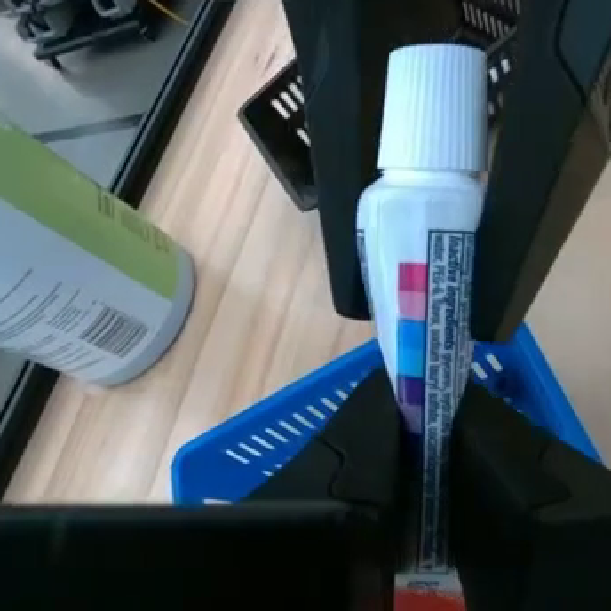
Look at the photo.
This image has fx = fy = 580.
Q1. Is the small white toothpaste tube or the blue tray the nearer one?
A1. the small white toothpaste tube

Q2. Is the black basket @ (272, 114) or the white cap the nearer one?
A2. the white cap

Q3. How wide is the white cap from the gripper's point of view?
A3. 0.015 m

